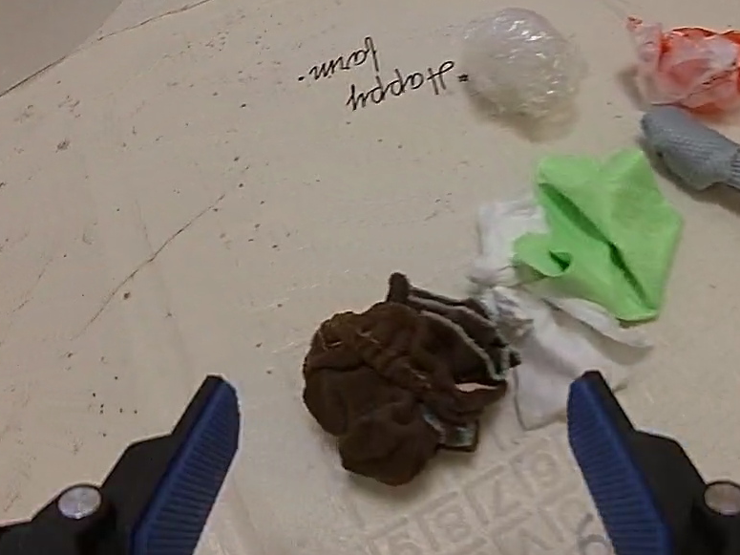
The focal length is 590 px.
<question>how wide the brown cloth at (400, 381) is in mm? Roughly is fine.</question>
<answer>77 mm</answer>
<question>Depth reading at the brown cloth at (400, 381) in mm? Roughly is fine.</question>
<answer>212 mm</answer>
